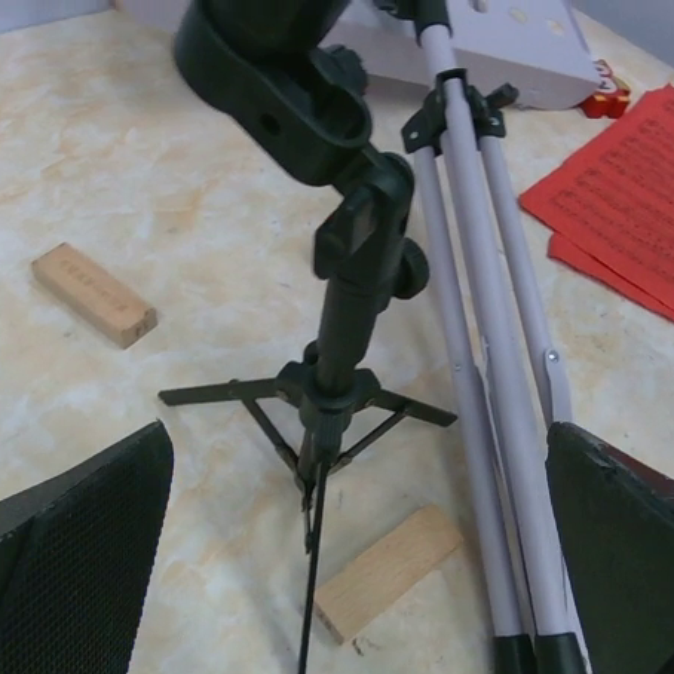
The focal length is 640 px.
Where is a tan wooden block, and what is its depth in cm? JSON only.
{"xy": [106, 303], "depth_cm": 35.5}
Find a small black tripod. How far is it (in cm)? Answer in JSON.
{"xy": [285, 85], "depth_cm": 15.7}
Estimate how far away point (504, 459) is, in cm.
30.0
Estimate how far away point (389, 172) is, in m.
0.168
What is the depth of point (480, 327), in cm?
32.0
